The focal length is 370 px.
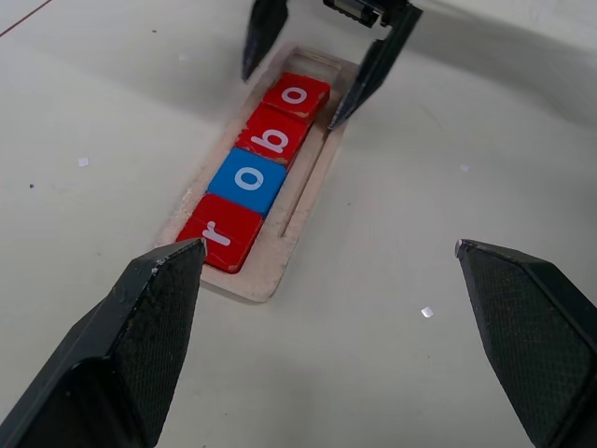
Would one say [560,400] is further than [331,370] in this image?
No

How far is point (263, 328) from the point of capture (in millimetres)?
162

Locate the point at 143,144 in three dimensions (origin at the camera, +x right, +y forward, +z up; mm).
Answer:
(-85, 200, 45)

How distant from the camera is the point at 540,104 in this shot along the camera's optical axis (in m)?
0.25

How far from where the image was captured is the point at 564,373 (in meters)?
0.06

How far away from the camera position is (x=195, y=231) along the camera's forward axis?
16.9 centimetres

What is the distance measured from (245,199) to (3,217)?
4.39 inches

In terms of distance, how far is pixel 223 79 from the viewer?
9.02 inches

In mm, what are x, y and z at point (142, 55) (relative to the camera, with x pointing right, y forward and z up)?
(-97, 227, 106)

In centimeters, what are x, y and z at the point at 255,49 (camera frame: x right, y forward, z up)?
(-2.5, 21.0, 10.1)

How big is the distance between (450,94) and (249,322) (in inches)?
7.75

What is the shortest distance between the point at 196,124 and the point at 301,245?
0.10 metres

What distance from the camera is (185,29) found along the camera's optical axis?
0.24m

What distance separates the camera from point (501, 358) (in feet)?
0.27

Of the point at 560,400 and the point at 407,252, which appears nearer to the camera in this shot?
the point at 560,400

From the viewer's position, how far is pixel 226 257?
0.17 m

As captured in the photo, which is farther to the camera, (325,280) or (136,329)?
(325,280)

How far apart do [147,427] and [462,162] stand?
0.691 ft

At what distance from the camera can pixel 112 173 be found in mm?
189

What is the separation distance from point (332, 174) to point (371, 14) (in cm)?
9.6

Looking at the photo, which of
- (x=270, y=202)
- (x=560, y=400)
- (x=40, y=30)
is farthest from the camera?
(x=40, y=30)

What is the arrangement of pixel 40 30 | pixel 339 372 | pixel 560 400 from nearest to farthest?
pixel 560 400
pixel 339 372
pixel 40 30

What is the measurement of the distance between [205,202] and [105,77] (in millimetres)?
110
